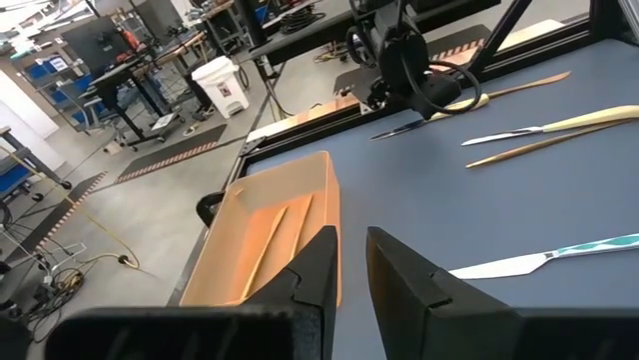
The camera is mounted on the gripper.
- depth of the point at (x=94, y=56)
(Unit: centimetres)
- 356.6 centimetres
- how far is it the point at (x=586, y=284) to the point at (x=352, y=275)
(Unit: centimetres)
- 22.4 centimetres
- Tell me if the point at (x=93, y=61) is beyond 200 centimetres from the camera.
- yes
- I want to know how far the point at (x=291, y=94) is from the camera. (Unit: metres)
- 3.511 metres
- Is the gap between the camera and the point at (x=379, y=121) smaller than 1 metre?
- yes
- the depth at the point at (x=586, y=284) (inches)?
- 11.0 inches
